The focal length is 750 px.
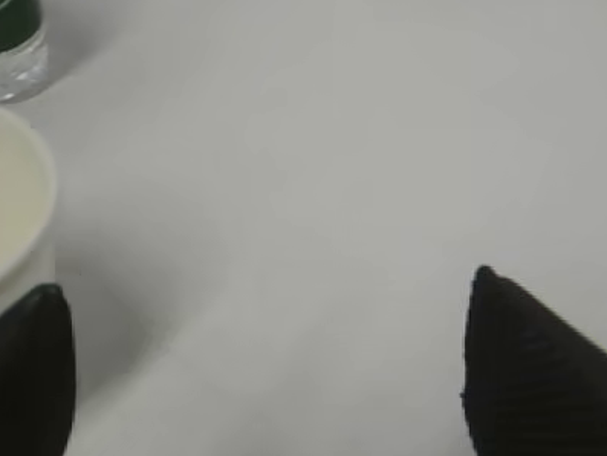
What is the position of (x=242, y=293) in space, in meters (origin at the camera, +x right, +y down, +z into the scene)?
(-0.023, 0.024, 0.278)

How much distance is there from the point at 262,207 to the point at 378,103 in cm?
9.6

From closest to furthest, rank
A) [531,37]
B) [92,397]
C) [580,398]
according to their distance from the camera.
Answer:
[580,398], [92,397], [531,37]

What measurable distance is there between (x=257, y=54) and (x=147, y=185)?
114mm

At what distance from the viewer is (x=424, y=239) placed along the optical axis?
12.10 inches

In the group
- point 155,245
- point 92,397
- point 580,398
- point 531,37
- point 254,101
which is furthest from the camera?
point 531,37

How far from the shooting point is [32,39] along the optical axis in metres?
0.326

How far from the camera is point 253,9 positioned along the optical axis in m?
0.419

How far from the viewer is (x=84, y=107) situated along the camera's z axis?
0.343 meters

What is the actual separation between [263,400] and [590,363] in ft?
0.545

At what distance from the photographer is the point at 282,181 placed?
322 mm

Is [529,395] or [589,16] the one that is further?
[589,16]

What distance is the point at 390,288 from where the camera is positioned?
287 mm

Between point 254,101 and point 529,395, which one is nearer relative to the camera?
point 529,395

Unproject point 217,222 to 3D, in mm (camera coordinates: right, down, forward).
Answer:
(-35, -2, 301)

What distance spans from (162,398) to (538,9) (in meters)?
0.335

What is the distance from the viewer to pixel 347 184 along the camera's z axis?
32.6cm

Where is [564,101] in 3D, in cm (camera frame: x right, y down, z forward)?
(13.4, -6.5, 38.7)

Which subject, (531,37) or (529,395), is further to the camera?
(531,37)

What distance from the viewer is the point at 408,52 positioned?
1.324ft

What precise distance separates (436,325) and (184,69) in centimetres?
18.4

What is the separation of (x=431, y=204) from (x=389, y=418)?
0.347 ft

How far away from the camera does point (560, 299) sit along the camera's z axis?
0.962 feet
